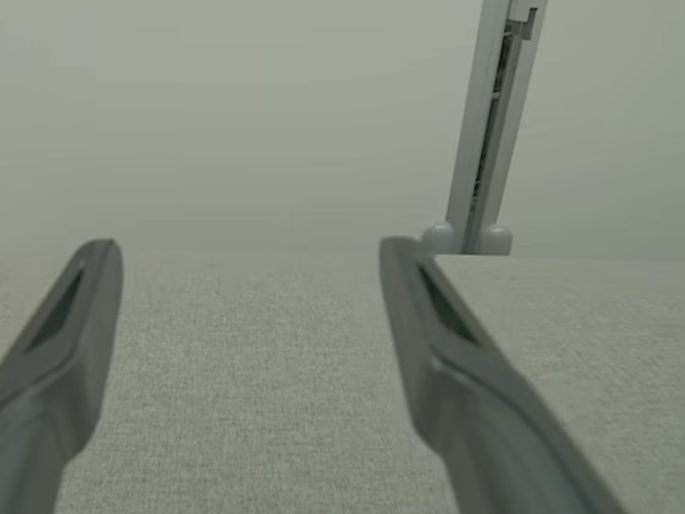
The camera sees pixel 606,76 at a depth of 29.6 in.
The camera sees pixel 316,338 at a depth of 14.1 in.
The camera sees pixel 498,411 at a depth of 3.0 in.
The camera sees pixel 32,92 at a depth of 26.6 in.
